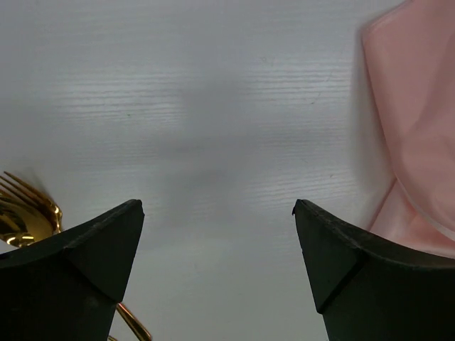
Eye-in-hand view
The gripper's remaining advance to be level with the thin gold utensil near (18, 188) is 57 mm.
I need to move sideways to line up with the thin gold utensil near (18, 188), and the move is 173 mm to the left.
The side of the gripper that the wrinkled cloth near (408, 44) is on is the right.
The fingertips would come level with the wrinkled cloth near (408, 44) after a forward move of 159 mm.
